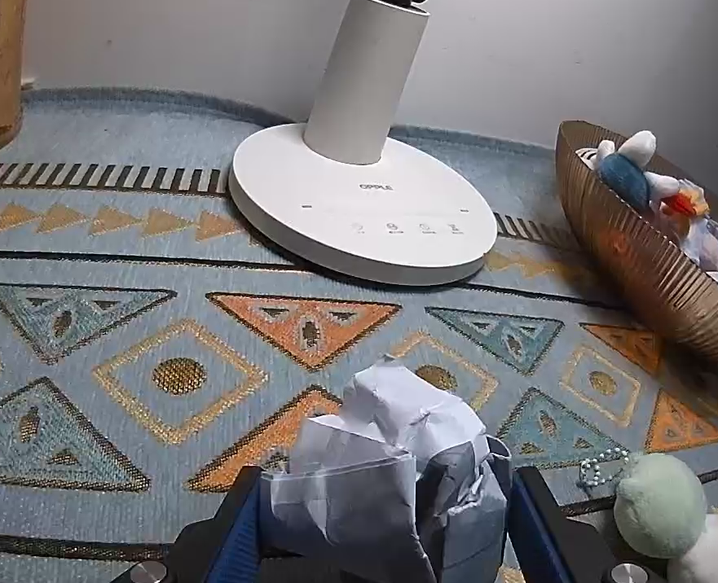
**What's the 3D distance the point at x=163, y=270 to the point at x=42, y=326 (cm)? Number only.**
5.9

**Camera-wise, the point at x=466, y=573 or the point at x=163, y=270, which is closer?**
point at x=466, y=573

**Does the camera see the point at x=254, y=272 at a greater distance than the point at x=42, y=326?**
Yes

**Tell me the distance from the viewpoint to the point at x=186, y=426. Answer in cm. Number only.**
15.3

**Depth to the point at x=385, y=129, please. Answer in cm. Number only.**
29.3

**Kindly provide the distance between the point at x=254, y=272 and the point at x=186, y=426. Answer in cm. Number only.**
8.7

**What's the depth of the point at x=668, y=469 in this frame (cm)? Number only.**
14.7

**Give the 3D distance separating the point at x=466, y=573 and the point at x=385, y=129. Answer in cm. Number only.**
25.5

